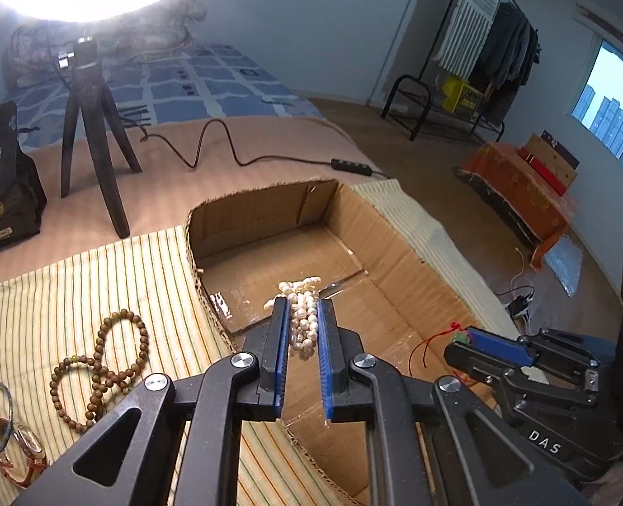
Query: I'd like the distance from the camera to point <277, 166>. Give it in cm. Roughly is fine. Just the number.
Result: 38
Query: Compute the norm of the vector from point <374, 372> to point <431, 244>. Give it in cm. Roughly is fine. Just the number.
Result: 32
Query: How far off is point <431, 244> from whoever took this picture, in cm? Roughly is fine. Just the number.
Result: 35
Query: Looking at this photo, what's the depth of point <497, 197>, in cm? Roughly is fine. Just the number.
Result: 128
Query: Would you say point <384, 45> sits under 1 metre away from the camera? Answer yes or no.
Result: No
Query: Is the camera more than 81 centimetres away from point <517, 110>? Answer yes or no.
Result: Yes
